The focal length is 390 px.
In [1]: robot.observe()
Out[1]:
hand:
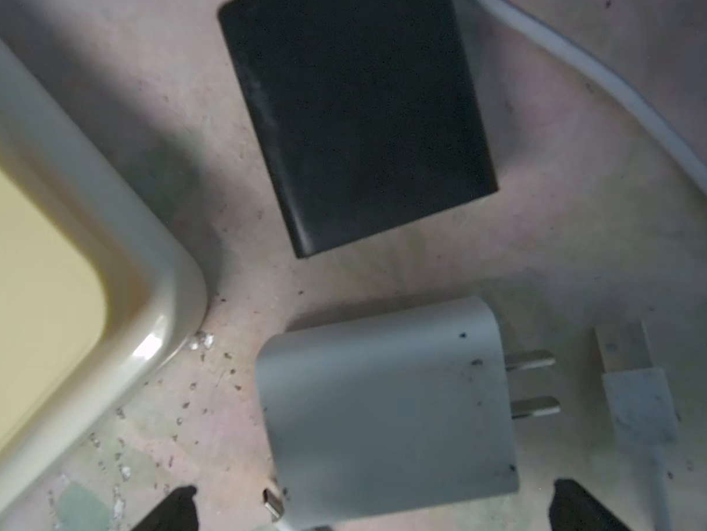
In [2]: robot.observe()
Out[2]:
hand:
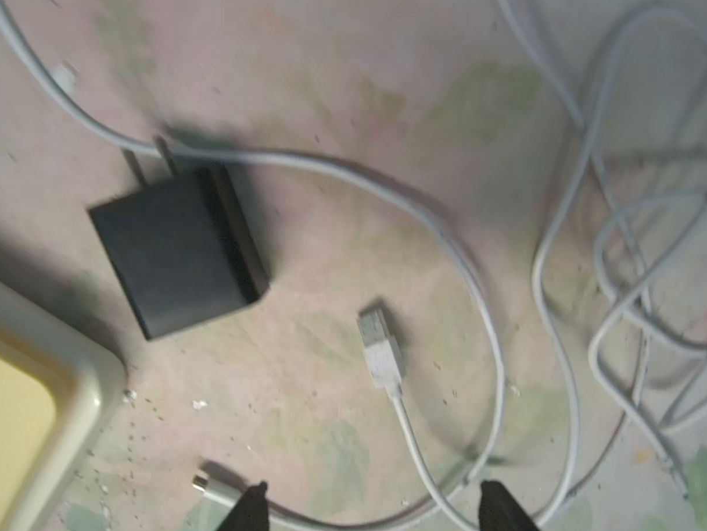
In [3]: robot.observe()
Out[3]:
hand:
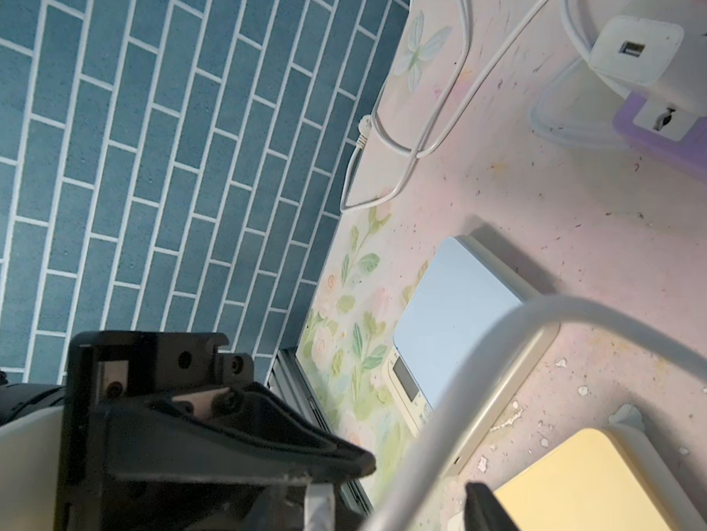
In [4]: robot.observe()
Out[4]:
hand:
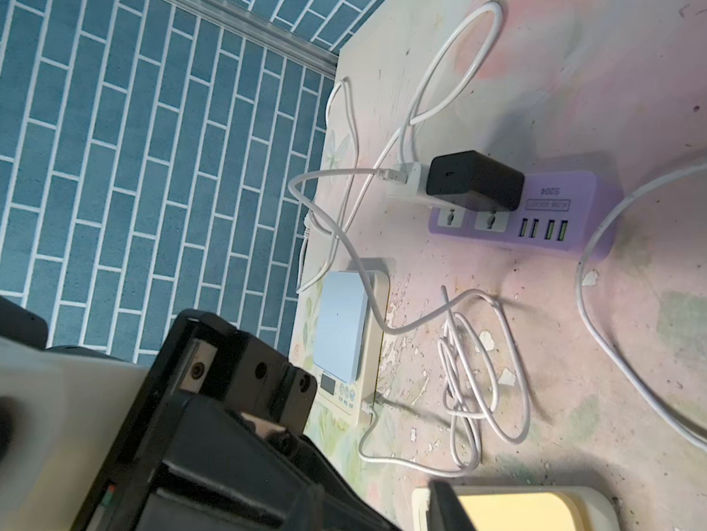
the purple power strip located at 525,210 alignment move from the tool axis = right by 11.3 cm and up by 0.1 cm
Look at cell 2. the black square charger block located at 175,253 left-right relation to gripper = left
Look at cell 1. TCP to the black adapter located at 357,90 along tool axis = 2.7 cm
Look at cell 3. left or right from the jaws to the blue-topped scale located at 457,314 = right
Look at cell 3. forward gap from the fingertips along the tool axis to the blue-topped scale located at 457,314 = 23.3 cm
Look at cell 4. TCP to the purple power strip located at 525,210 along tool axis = 20.9 cm
